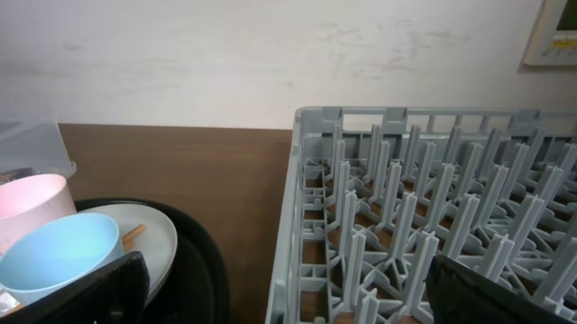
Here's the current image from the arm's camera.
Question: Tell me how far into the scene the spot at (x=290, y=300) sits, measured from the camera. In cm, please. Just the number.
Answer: 19.6

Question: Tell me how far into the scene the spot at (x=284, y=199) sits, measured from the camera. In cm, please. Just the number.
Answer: 24.2

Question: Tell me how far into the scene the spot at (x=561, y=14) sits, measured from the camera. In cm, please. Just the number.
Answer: 47.2

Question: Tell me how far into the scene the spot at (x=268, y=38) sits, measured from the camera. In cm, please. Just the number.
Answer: 54.8

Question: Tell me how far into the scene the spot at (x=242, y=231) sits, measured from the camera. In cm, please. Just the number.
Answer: 36.0

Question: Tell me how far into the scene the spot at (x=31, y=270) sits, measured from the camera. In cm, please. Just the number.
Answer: 21.4

